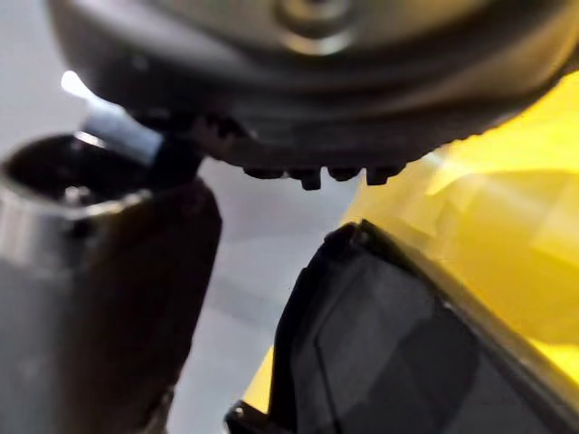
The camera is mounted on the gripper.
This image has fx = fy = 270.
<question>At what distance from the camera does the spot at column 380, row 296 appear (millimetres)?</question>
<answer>106 mm</answer>
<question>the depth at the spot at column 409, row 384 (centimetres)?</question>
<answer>8.6 cm</answer>
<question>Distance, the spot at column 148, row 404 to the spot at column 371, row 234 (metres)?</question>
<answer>0.104 m</answer>
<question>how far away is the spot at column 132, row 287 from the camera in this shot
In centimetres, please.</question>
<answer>4.6 cm</answer>
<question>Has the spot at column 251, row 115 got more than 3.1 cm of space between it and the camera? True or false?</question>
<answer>true</answer>
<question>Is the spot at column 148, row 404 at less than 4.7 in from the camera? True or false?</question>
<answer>true</answer>
